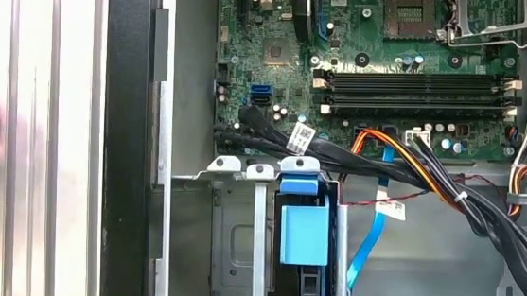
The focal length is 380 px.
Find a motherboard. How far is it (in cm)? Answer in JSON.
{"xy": [335, 43], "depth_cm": 30.6}
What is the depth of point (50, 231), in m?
0.338
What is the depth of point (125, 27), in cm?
15.5
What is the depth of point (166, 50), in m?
0.161
